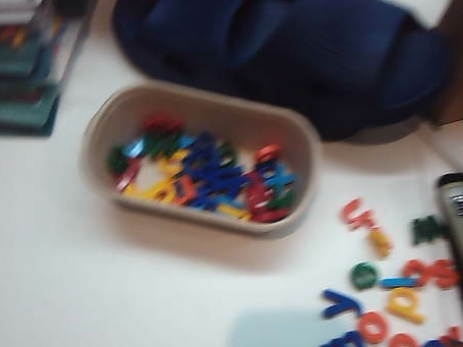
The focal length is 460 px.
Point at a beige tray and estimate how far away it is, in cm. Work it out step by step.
Location: (247, 124)
Endpoints: (85, 131), (315, 181)
Size in the image = √((315 − 85)² + (181 − 131)²) = 235 px
Physical size ≈ 19.0 cm
Depth = focal length × physical size / size in the image = 460 × 19.0 / 235 = 37.2 cm
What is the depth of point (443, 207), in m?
0.42
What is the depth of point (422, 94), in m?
0.39
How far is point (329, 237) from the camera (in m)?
0.41
